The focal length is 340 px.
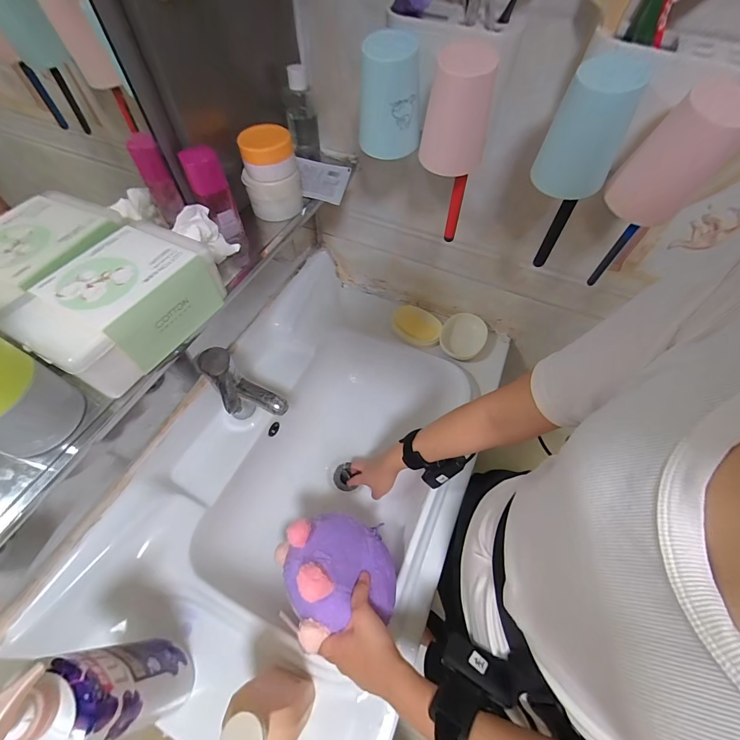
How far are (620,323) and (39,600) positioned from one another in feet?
2.303

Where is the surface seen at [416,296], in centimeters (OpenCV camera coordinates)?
(11.0, -17.3, 79.8)

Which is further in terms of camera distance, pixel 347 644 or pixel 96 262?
pixel 347 644

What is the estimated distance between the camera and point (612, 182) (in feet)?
1.233

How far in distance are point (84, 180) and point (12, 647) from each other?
1.258 metres

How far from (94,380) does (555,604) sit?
42.9cm

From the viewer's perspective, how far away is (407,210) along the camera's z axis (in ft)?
2.095

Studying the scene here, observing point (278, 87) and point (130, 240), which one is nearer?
point (130, 240)

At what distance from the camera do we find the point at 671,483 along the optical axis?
0.603 feet

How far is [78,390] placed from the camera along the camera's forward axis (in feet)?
1.085

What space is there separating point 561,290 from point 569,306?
1.60 inches

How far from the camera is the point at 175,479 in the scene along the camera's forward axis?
1.820 ft

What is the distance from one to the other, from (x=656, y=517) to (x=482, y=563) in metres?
0.240

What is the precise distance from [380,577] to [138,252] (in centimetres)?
47.4

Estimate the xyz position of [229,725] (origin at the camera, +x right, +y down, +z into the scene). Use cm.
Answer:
(-12.0, 30.4, 29.1)

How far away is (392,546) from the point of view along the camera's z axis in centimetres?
56.6

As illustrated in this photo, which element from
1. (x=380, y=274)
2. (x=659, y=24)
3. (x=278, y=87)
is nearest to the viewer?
(x=659, y=24)

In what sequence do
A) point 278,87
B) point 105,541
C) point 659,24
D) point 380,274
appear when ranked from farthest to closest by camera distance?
1. point 380,274
2. point 278,87
3. point 105,541
4. point 659,24

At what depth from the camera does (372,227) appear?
2.331 ft

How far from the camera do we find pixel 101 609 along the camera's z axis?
458 mm

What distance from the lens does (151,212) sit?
1.456 ft

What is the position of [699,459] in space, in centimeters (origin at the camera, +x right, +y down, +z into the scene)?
(17.1, 4.7, 17.8)

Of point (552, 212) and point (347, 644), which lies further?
point (552, 212)
